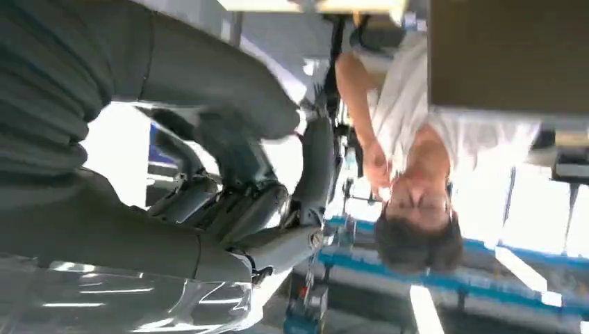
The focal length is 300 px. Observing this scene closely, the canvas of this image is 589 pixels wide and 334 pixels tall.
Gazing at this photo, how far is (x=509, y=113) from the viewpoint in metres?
0.170
